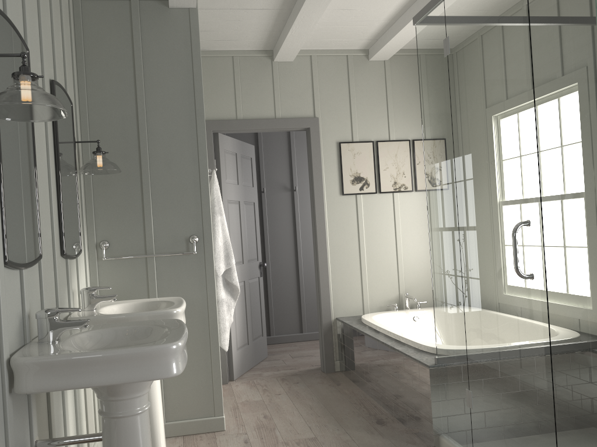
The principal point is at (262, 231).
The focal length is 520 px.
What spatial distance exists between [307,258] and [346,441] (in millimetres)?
2927

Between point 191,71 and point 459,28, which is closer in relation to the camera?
point 459,28

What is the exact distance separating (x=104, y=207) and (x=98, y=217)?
7cm

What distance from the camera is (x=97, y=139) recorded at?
316 centimetres

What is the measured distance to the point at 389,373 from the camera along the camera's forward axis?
10.9ft

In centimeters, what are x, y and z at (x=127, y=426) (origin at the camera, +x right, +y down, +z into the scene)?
(-47, 68, 180)

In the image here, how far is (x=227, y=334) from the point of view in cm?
341

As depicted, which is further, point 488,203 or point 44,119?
point 488,203

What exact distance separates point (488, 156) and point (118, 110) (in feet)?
7.03

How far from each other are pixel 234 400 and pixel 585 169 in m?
2.89

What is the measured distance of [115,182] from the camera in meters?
3.18

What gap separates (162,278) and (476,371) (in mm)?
1845

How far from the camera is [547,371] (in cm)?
194

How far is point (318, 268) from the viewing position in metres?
4.41

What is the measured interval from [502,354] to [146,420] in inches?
59.0

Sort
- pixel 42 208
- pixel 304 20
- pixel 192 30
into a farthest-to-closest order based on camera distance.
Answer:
pixel 304 20
pixel 192 30
pixel 42 208

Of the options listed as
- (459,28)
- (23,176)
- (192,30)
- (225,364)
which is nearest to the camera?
(23,176)

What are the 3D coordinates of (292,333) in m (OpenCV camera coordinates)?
(0.33, 1.13, 5.72)

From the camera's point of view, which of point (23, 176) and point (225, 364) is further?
point (225, 364)

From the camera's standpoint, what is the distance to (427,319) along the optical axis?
14.2 feet

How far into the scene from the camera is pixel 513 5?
200 centimetres

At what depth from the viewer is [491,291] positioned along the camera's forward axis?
2261 mm

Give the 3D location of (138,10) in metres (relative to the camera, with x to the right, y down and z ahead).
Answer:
(-0.77, -1.37, 3.20)
